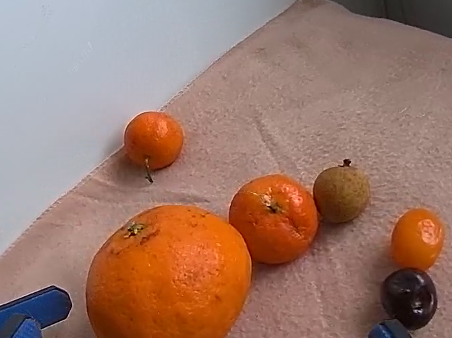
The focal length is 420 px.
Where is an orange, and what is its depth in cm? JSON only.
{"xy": [170, 280], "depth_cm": 15.0}
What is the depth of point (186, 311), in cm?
14.8
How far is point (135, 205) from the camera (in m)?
0.257
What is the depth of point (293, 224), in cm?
18.1
